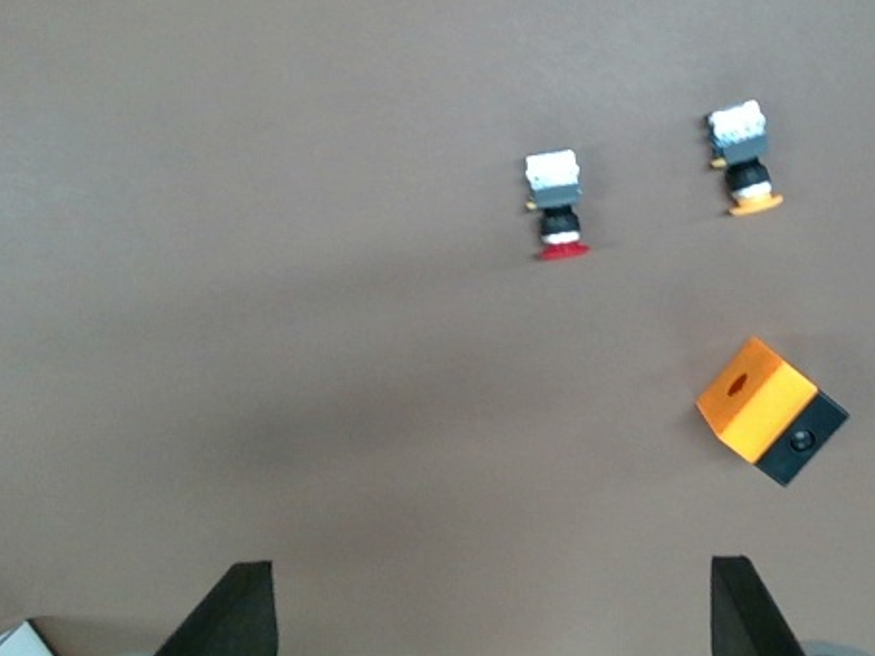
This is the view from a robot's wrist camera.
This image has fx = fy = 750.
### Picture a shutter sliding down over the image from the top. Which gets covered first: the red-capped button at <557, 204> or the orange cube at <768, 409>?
The red-capped button.

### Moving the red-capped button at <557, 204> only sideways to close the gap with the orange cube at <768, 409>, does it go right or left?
Right.

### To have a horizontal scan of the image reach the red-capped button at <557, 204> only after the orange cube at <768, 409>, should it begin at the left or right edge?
Right.

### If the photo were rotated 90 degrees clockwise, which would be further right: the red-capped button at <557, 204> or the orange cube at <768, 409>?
The red-capped button.

